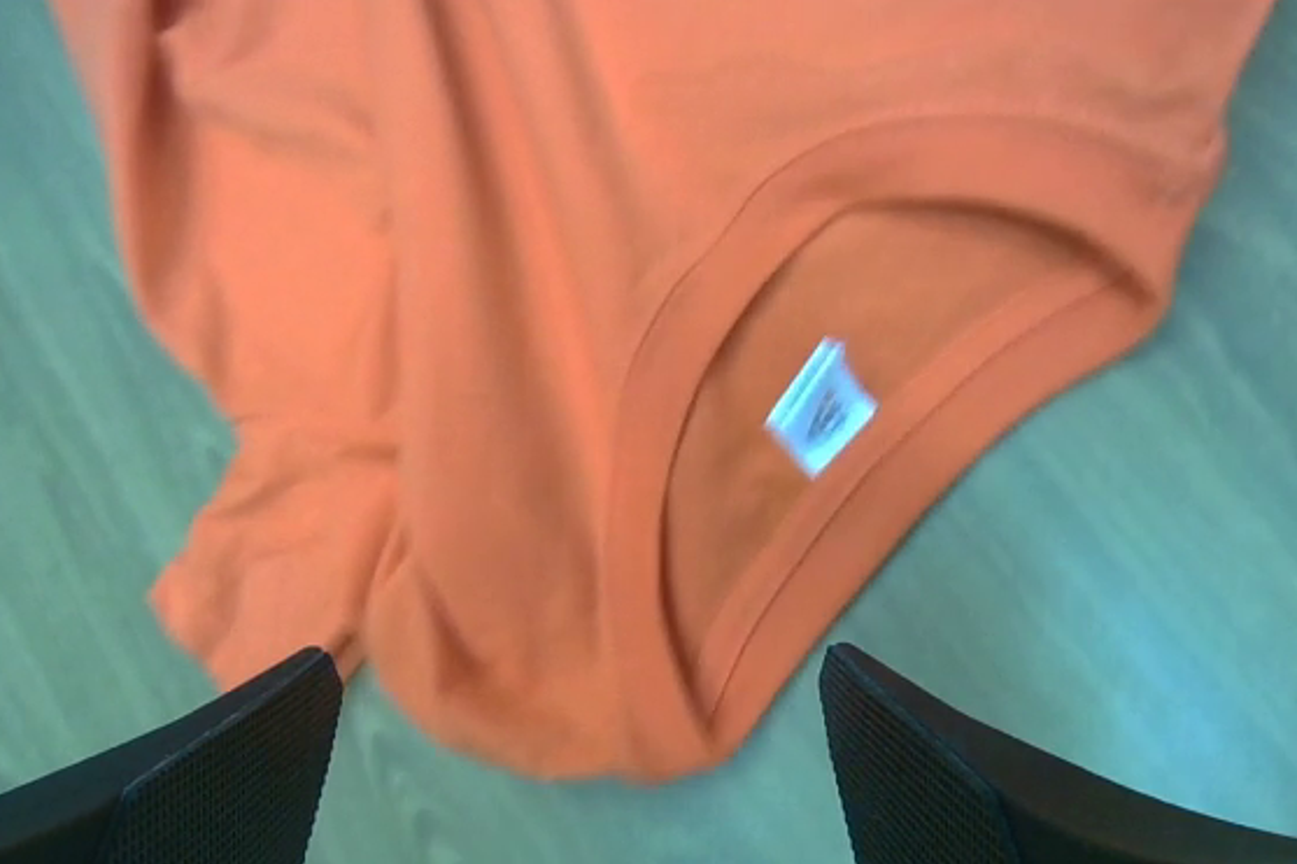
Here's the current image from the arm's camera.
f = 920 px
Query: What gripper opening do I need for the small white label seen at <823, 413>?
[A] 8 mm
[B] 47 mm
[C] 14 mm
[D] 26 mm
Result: [D]
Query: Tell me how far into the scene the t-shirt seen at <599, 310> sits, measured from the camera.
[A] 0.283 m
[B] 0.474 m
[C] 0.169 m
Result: [A]
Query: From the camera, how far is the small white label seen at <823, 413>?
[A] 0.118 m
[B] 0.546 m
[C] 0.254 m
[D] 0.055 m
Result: [C]
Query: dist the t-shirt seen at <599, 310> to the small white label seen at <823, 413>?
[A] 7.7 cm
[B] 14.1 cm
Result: [A]
